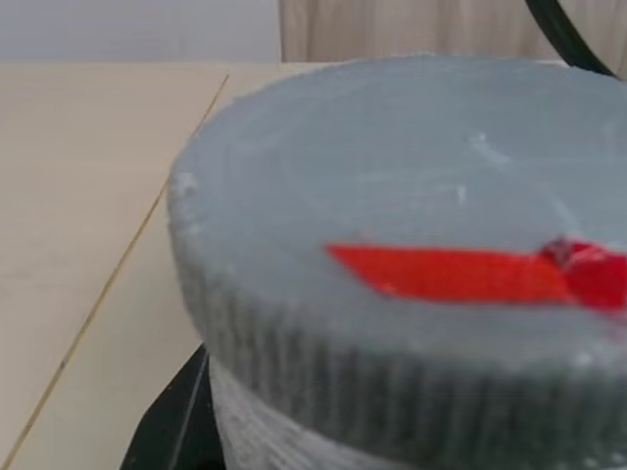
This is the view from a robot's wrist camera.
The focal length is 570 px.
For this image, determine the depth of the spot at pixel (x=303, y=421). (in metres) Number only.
0.06
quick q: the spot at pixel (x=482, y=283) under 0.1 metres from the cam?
yep
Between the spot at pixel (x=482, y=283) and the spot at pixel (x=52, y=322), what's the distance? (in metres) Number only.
0.31
